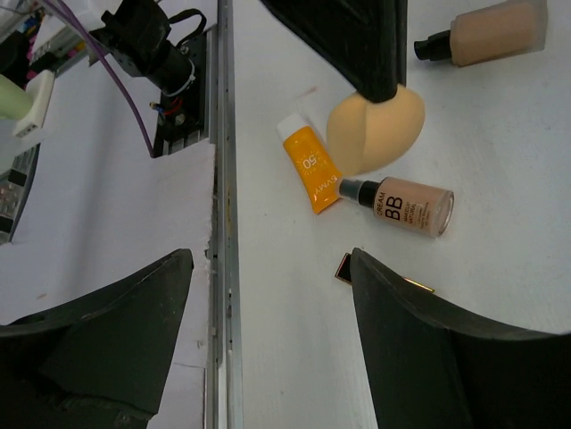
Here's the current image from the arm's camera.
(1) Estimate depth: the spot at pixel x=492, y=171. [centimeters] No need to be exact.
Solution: 27 cm
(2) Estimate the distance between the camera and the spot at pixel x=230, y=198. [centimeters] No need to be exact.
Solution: 41 cm
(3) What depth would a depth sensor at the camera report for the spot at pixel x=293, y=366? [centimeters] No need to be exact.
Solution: 30 cm
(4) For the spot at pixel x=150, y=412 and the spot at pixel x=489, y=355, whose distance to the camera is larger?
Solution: the spot at pixel x=150, y=412
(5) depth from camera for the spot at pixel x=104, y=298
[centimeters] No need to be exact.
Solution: 9 cm
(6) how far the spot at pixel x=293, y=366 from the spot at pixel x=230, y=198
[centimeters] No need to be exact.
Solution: 20 cm
